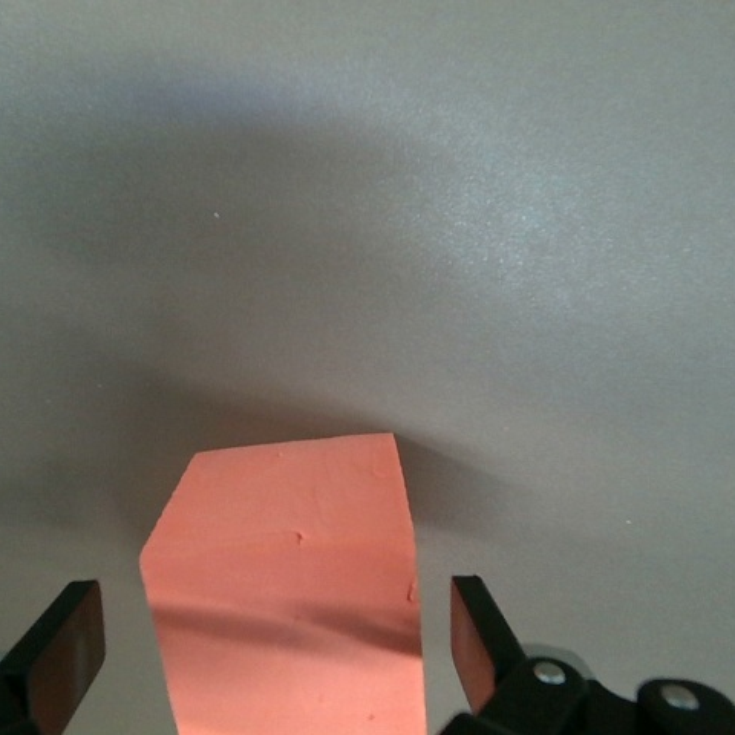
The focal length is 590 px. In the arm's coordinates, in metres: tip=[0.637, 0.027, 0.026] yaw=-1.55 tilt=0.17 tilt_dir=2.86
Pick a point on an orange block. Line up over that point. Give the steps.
Orange block: pixel (277, 559)
Going straight down, the gripper lands at: (278, 585)
Gap right in the picture ≈ 0.004 m
Gap up in the picture ≈ 0.027 m
Picture right, in the arm's axes = (cos(yaw), sin(yaw)) = (cos(-1.55), sin(-1.55)) = (0.021, -1.000)
Picture up, in the arm's axes = (-sin(yaw), cos(yaw)) = (1.000, 0.021)
Move = gap right · picture right + gap up · picture up = 0.004 · (0.021, -1.000) + 0.027 · (1.000, 0.021) = (0.027, -0.003) m
New position = tip + move = (0.637, 0.027) + (0.027, -0.003) = (0.664, 0.024) m
Distance to move = √(0.027² + (-0.003)²) = 0.027 m
Already lined up (within 0.02 m)? 0.027 ≥ 0.02, so no
